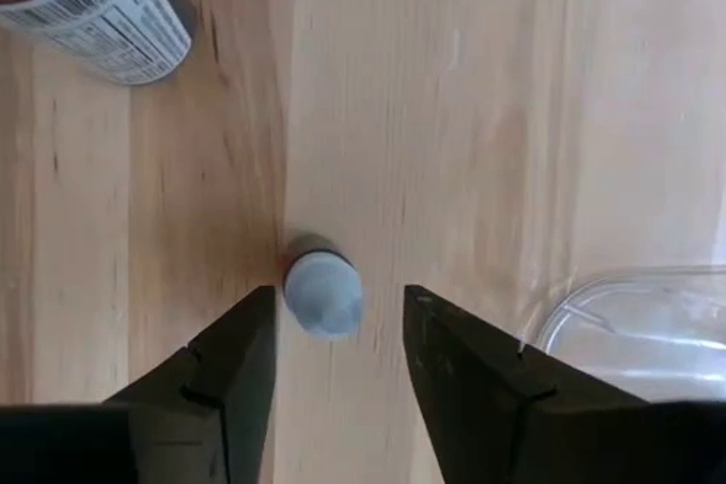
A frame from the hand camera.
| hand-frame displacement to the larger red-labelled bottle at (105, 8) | left: 4.1 cm, then up: 6.2 cm, then back: 1.4 cm |
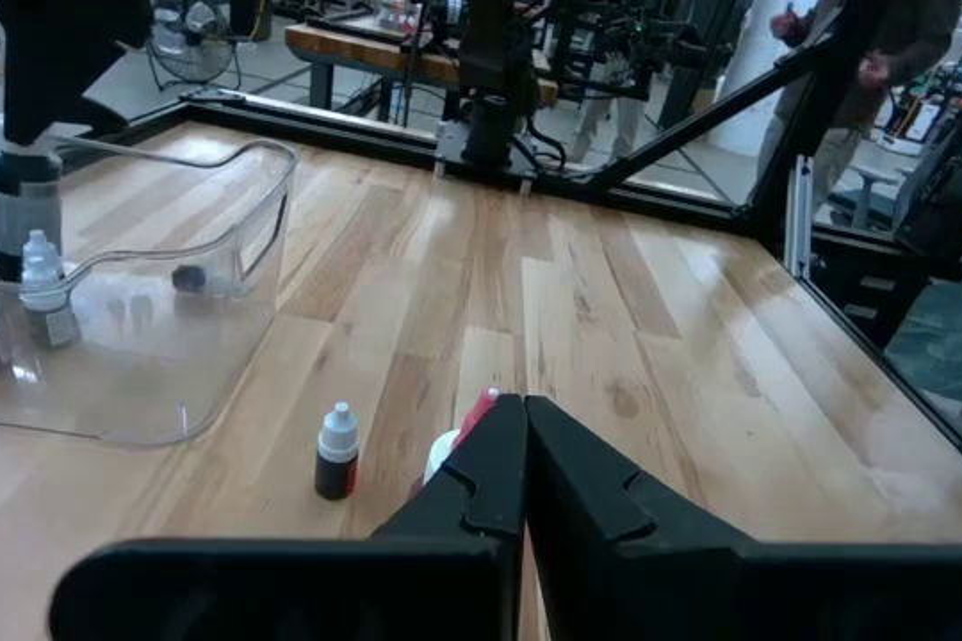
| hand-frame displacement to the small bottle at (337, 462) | left: 7.4 cm, then down: 9.0 cm, then forward: 12.5 cm |
